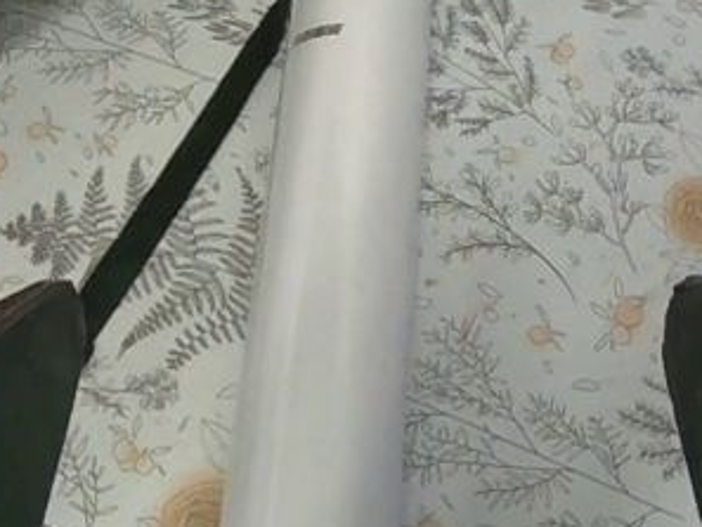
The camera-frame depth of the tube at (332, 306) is 40.1 cm.
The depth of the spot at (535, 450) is 43.6 cm.
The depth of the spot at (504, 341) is 45.3 cm.
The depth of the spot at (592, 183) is 48.3 cm.
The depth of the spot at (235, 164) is 47.9 cm.
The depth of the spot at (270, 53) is 50.0 cm.
